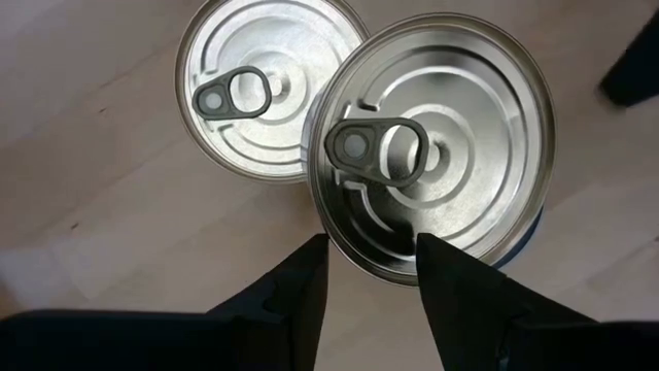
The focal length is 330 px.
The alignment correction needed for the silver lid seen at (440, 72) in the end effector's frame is 0.9 inches right and 2.1 inches up.
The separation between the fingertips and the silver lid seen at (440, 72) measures 2.3 inches.
